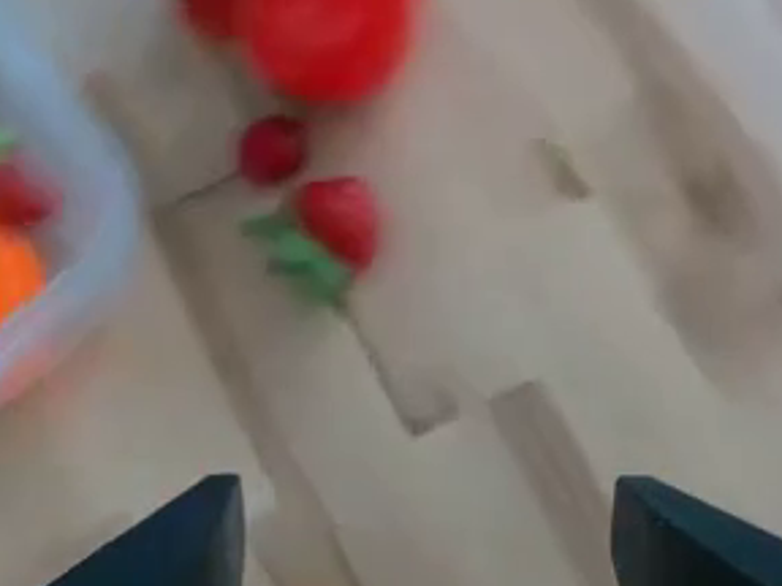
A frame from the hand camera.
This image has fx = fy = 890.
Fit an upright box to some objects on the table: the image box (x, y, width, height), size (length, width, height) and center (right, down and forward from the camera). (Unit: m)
- red toy strawberry: [244, 179, 139, 128], [0.036, 0.032, 0.034], [-0.018, -0.014, 0.264] m

